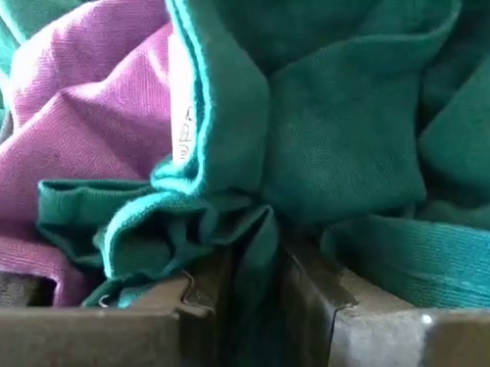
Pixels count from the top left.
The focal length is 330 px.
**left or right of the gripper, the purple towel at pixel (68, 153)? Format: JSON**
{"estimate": "left"}

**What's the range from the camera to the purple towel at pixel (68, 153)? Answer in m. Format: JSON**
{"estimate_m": 0.094}

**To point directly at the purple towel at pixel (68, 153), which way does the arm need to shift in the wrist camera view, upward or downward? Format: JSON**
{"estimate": "up"}

